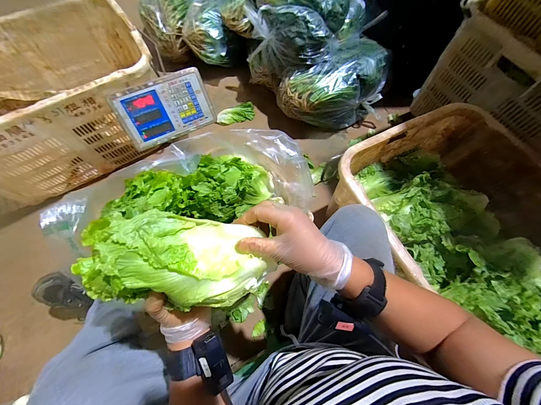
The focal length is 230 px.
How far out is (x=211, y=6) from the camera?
97.4 centimetres

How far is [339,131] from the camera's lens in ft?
3.371

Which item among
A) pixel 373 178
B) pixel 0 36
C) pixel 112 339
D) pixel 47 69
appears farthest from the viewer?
pixel 47 69

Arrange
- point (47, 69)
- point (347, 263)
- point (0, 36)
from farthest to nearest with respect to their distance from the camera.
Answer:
point (47, 69), point (0, 36), point (347, 263)

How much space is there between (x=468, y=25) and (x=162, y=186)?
0.896m

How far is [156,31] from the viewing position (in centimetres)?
102.1

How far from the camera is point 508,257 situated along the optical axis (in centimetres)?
60.1

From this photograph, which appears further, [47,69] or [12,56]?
[47,69]

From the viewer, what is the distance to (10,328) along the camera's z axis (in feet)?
2.309

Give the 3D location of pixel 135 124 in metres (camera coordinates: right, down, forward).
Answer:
(-0.356, -0.204, 0.603)

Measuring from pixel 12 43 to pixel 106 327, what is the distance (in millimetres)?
1004

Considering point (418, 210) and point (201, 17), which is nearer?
point (418, 210)

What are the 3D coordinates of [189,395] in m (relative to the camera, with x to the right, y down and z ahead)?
(-0.105, 0.251, 0.298)

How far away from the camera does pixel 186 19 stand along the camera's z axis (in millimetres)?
1013

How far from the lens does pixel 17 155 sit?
2.256ft

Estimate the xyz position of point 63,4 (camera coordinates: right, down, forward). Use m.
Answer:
(-0.685, -0.658, 0.762)

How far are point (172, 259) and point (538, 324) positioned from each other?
797 mm

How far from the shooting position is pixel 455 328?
0.938ft

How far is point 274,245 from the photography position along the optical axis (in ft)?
0.908

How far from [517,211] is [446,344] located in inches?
25.76

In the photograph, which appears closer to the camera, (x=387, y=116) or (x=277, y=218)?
(x=277, y=218)

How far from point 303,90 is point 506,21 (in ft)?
1.799

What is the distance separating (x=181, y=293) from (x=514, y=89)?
86.3 centimetres
